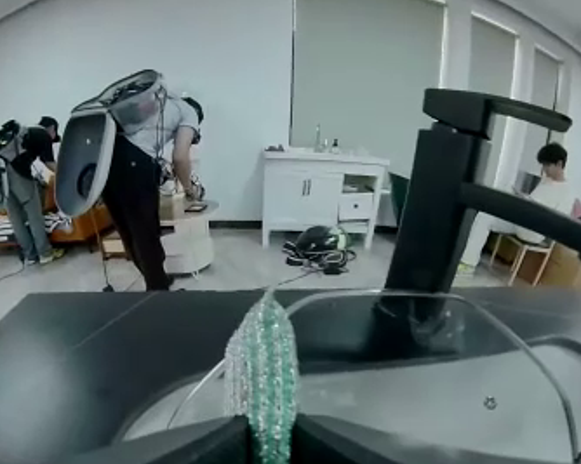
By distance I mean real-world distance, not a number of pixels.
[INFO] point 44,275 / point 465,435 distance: 250 centimetres
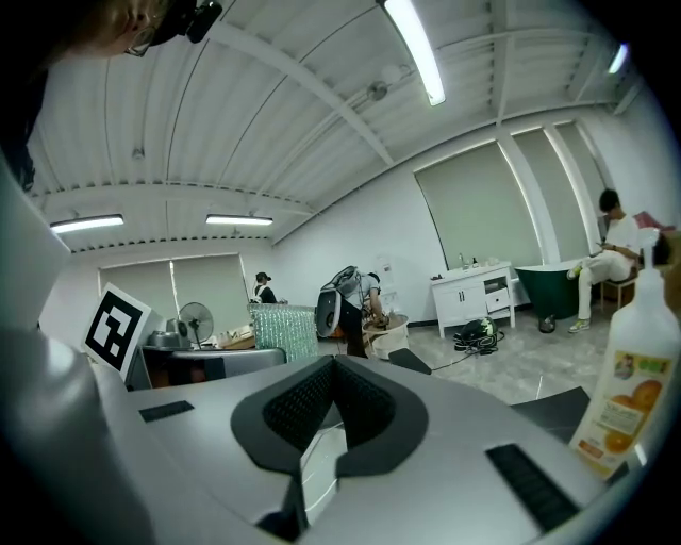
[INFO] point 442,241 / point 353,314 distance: 178 centimetres
